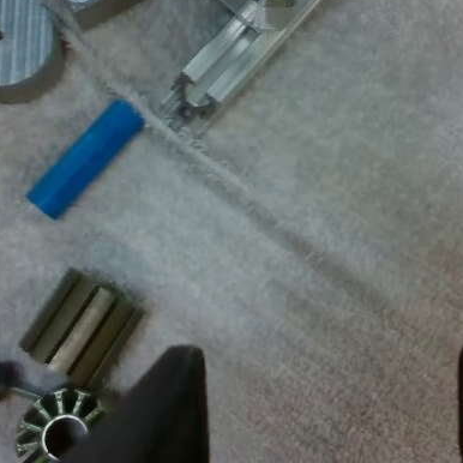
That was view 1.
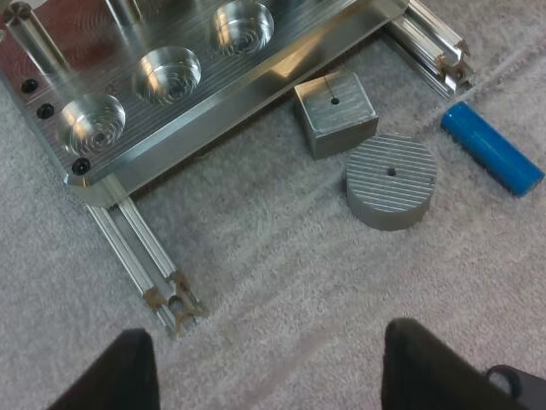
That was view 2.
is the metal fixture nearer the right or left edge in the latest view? Right
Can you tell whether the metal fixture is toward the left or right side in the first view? Left
